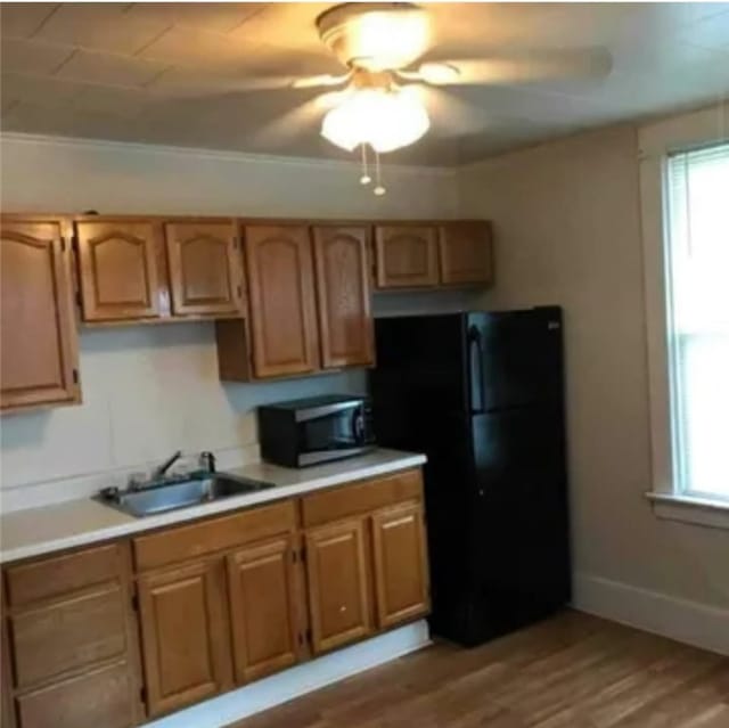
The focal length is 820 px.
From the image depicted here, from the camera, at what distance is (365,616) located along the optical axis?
3545 mm

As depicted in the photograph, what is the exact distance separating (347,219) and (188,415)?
4.17 ft

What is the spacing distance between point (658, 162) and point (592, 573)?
6.50 feet

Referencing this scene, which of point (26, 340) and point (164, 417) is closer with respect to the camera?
point (26, 340)

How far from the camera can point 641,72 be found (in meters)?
2.74

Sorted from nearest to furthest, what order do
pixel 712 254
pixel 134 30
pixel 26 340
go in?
1. pixel 134 30
2. pixel 26 340
3. pixel 712 254

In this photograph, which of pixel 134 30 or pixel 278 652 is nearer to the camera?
pixel 134 30

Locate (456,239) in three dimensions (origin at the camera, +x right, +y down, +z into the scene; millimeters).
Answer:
(471, -637, 4188)

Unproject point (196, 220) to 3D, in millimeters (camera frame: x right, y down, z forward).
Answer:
(-678, -580, 3295)

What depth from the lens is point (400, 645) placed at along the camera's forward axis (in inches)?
147

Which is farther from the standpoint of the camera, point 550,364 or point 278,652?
point 550,364

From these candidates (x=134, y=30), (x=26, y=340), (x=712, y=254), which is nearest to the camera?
(x=134, y=30)

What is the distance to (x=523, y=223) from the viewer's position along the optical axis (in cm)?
420

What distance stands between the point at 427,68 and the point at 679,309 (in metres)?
1.78

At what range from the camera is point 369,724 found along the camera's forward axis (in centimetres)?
314

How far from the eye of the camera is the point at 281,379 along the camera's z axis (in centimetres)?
377

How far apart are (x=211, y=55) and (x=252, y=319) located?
1354mm

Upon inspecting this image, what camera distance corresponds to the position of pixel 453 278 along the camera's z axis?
4.16 metres

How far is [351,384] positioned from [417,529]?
855 millimetres

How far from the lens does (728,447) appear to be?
3480 millimetres

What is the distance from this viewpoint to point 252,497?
318 cm

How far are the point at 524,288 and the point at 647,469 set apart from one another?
3.63 feet

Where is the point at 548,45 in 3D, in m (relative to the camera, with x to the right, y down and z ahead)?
(0.53, -0.92, 2.36)
